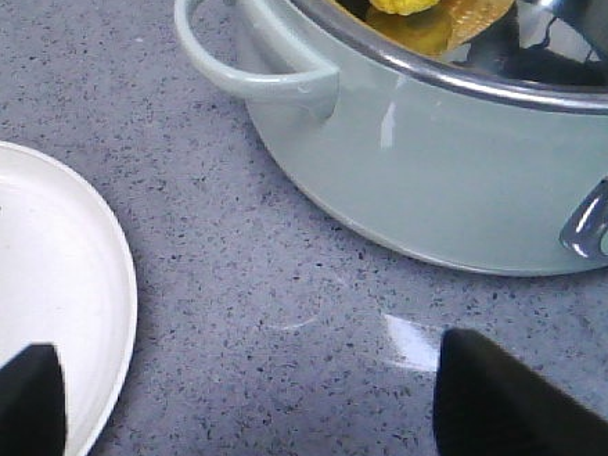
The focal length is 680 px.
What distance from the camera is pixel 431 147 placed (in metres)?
0.24

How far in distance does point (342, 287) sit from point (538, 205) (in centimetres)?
10.7

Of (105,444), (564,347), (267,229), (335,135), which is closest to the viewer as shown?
(335,135)

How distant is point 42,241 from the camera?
0.33m

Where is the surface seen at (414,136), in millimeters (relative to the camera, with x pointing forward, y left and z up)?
(237, -37, 31)

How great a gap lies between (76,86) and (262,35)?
0.577 feet

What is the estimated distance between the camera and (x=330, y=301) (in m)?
0.32

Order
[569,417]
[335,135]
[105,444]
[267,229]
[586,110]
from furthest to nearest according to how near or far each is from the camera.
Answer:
[267,229] > [105,444] > [335,135] > [586,110] > [569,417]

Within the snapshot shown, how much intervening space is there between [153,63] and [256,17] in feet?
0.52

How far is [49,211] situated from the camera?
1.077ft

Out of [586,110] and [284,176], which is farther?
[284,176]

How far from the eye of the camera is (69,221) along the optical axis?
324 mm

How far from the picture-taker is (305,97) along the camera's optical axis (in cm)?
23.7

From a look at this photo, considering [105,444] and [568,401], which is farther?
[105,444]

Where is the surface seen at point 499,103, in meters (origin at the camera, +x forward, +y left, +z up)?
(0.213, -0.059, 0.038)

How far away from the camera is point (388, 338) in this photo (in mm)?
316

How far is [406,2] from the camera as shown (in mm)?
314

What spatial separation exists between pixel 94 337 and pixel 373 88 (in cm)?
16.6

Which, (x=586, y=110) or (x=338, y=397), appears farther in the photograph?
(x=338, y=397)

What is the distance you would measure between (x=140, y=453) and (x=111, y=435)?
15mm

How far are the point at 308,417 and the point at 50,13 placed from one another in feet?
0.94

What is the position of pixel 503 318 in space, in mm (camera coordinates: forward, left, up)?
(321, -89, -40)

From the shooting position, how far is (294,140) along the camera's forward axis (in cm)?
28.9
